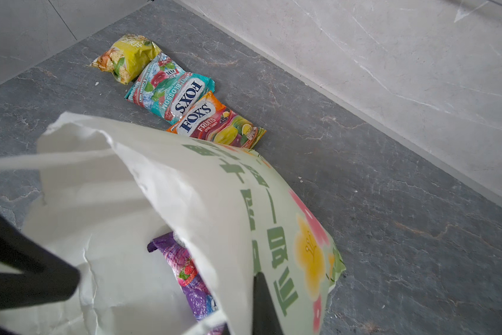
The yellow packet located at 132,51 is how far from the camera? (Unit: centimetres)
Estimated at 41.8 cm.
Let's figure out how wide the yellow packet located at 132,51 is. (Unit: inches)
roughly 4.0 in
